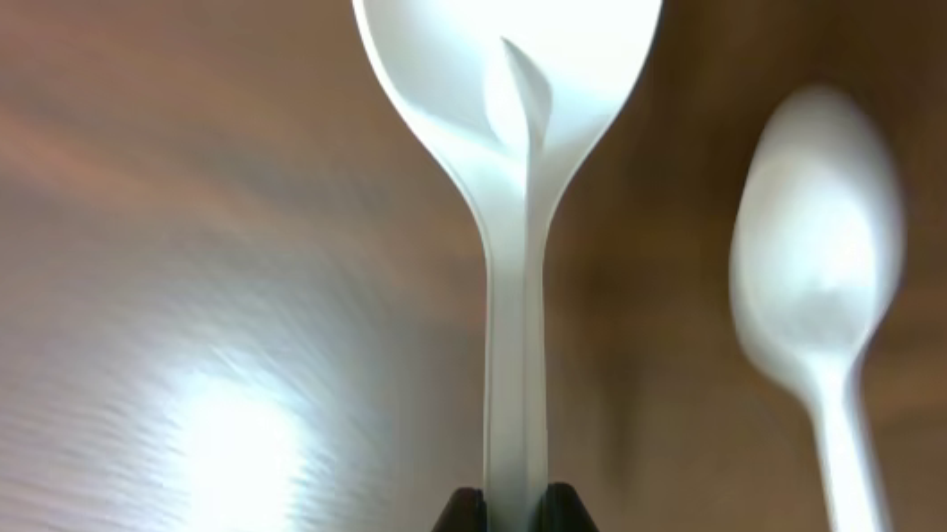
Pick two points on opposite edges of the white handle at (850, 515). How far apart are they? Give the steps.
Real span ≈ 1.5 cm
Opposite edges: (832, 519), (884, 508)
Span in the image = sqrt((884 - 832)^2 + (519 - 508)^2) = 53 px
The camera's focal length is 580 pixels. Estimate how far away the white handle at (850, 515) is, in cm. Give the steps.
Distance = focal length * real span / span in the image = 580 * 1.5 / 53 = 16.4 cm
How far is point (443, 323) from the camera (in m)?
0.14
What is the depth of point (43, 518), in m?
0.15
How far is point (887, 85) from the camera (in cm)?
13.3
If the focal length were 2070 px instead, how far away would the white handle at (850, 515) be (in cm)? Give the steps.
Distance = focal length * real span / span in the image = 2070 * 1.5 / 53 = 58.6 cm
